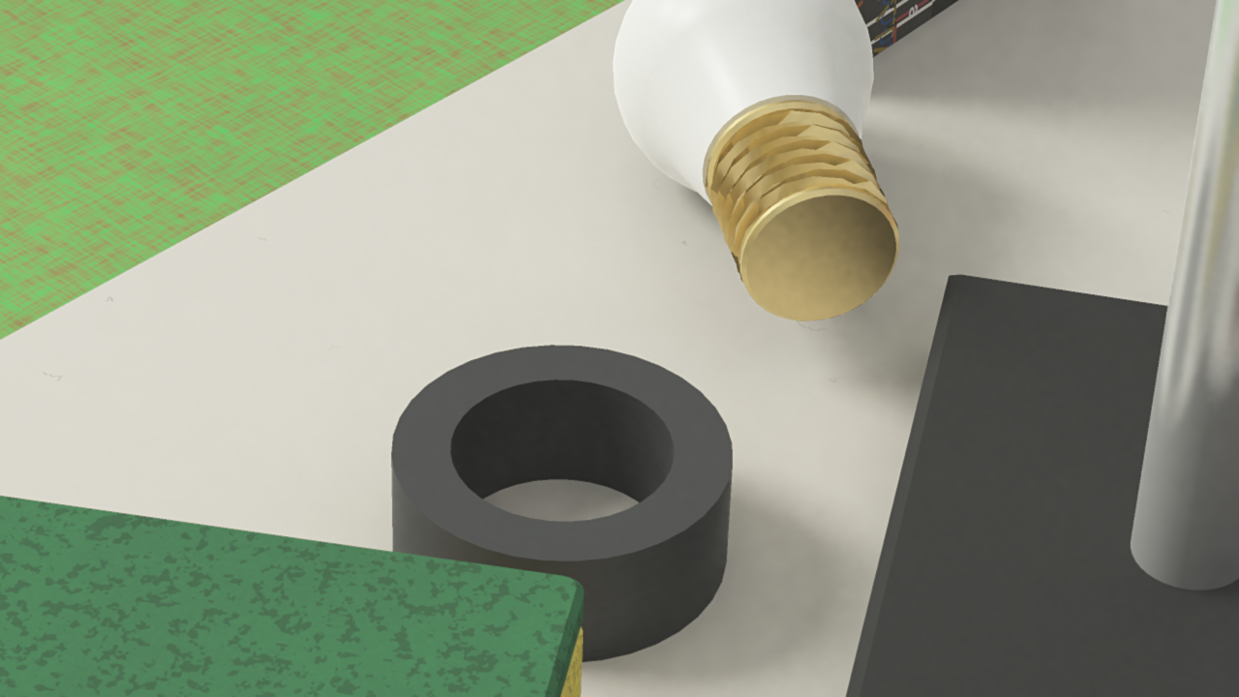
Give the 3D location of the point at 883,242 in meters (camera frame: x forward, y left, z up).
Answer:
(0.519, -0.040, 0.016)

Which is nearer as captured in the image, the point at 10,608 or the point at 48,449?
the point at 10,608

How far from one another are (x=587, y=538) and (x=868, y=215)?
0.078 metres

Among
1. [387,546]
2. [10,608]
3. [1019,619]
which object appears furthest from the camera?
[387,546]

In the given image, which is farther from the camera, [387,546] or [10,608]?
[387,546]

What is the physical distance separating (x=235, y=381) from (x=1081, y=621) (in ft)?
0.464

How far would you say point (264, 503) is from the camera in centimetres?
50.2

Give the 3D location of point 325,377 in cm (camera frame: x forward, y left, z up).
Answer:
(52.7, 4.6, -0.4)

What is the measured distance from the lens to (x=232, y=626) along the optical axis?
1.396 feet

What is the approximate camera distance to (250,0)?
1.956 metres

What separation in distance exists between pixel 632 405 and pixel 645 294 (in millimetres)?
54

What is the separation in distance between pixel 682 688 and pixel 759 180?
0.087 meters

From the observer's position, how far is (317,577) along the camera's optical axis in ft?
1.422

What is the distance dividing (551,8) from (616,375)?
147.5 cm

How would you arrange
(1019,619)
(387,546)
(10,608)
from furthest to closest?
1. (387,546)
2. (1019,619)
3. (10,608)

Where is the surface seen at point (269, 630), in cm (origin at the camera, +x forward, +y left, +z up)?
(42.5, 4.4, -3.5)

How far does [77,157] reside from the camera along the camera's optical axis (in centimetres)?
182.5

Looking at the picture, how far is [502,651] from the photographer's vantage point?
423mm

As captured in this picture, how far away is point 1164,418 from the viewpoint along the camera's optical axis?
0.455 meters

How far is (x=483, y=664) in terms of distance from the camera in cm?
42.1

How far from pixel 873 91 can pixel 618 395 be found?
121mm

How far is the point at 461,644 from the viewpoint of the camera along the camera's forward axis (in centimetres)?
42.4

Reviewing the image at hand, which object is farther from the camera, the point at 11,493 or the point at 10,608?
the point at 11,493
